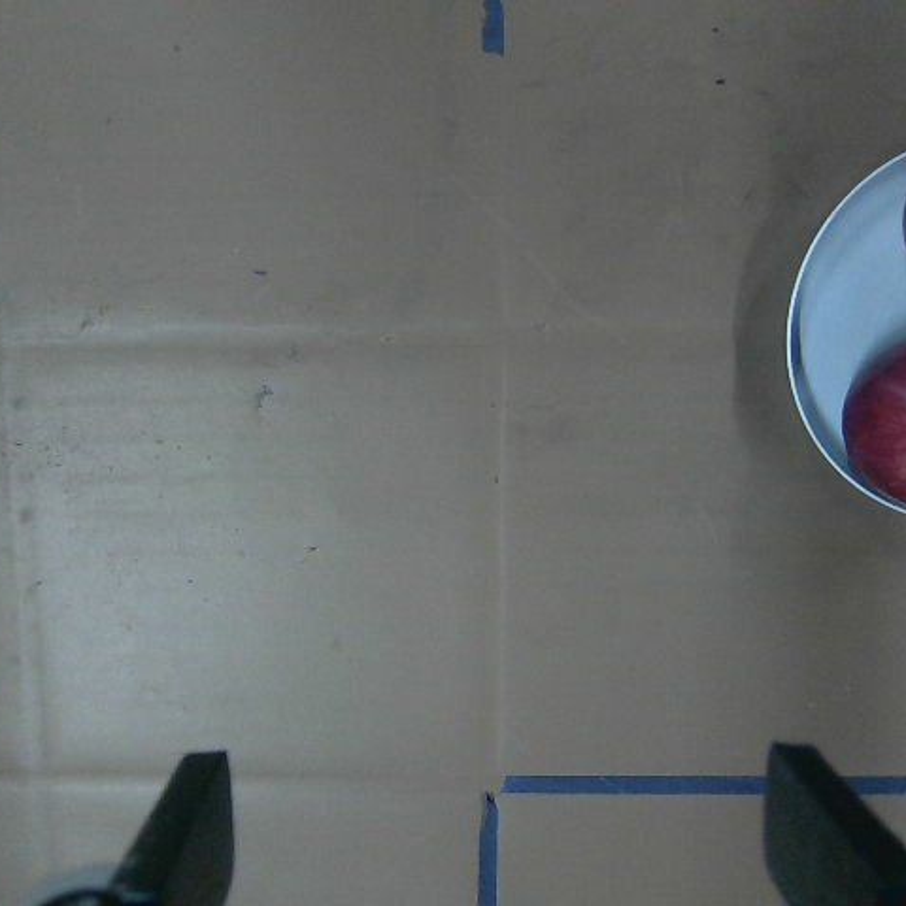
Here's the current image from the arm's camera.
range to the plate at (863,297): 17in
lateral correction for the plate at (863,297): 8in to the right
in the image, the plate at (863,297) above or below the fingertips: above
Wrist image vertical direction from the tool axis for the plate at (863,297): up
